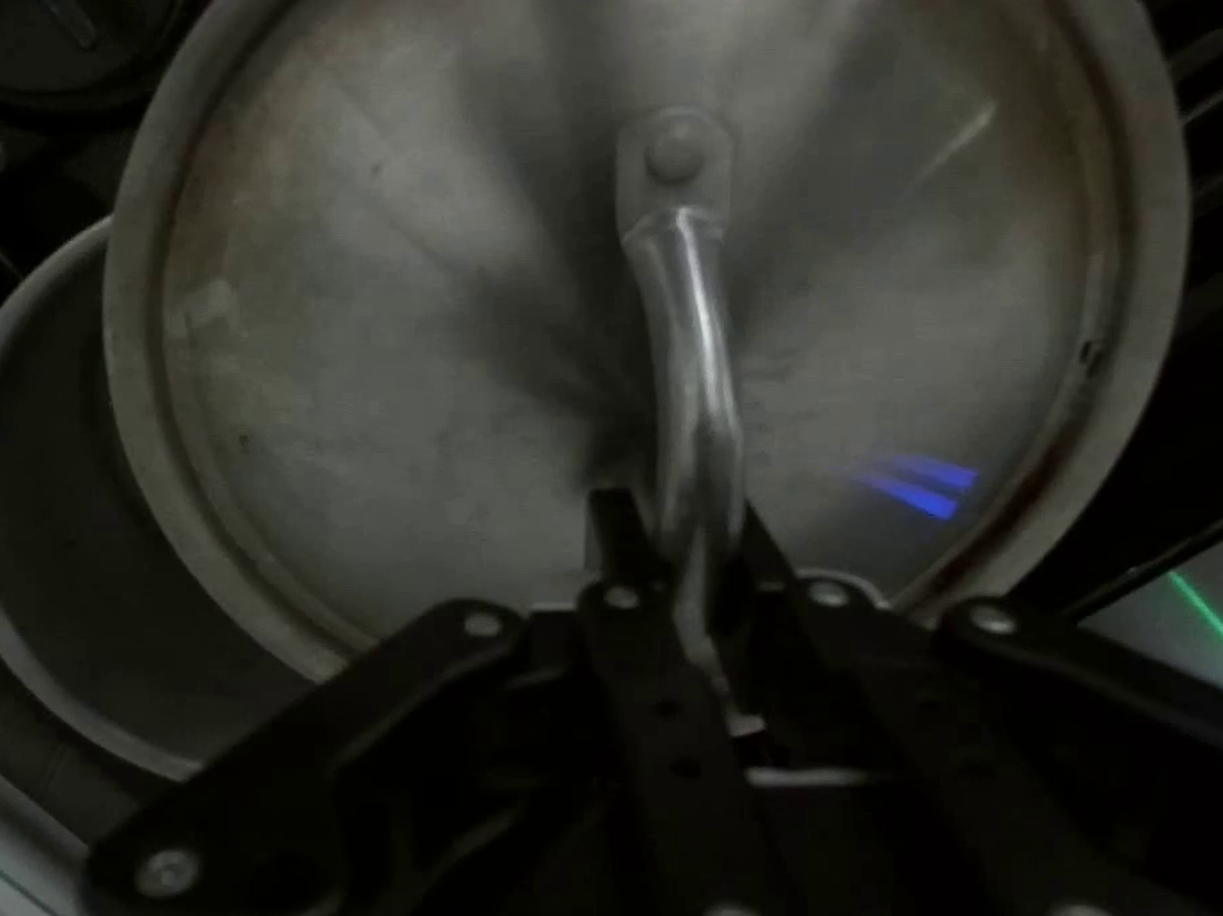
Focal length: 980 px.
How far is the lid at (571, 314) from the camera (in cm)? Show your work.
Actual span: about 18.4 cm
Edge pixels: (106, 314), (1174, 314)
Span in the image = 1174 - 106 = 1068 px
Depth = focal length * actual span / span in the image = 980 * 18.4 / 1068 = 16.9 cm
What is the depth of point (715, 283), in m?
0.150
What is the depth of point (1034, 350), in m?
0.176
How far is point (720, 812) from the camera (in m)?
0.081
